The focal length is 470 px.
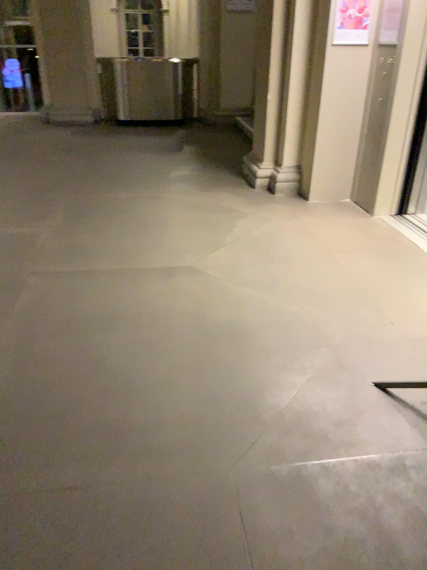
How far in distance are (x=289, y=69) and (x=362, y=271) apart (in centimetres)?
224

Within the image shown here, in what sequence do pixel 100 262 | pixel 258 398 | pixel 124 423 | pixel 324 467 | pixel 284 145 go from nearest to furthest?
pixel 324 467
pixel 124 423
pixel 258 398
pixel 100 262
pixel 284 145

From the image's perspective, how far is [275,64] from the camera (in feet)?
14.7

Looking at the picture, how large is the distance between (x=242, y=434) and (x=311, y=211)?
9.20 ft

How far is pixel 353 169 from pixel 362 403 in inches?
116

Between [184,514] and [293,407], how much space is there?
2.20 feet

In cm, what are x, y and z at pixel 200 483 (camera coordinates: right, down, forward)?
(-4, 71, 166)

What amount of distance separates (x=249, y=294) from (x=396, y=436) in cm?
125

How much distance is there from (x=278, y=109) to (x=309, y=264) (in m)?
2.06

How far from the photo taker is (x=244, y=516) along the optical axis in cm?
154

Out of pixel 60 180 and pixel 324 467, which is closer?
pixel 324 467

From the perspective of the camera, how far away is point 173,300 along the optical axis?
2.80 m

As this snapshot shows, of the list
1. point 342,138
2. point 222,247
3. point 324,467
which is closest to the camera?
point 324,467

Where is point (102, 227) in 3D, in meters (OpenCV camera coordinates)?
(-0.88, -0.41, 3.81)

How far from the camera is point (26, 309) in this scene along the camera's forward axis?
2.67 meters

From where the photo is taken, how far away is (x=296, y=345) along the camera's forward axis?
7.91 feet

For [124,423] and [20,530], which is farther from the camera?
[124,423]

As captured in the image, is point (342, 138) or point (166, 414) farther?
point (342, 138)

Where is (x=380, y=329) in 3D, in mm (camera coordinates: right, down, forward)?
(898, 272, 2543)

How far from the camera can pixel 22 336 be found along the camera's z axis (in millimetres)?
2436

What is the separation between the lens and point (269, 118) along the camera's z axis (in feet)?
15.4

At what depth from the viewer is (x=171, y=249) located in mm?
3457

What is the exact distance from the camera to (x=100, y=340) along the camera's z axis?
7.92 ft
